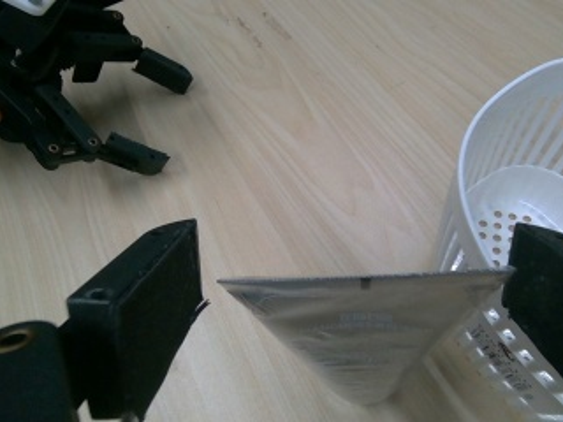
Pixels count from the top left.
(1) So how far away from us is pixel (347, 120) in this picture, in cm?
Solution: 28.6 cm.
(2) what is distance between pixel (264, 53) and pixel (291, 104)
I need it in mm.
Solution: 68 mm.
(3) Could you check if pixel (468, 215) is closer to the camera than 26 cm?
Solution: Yes.
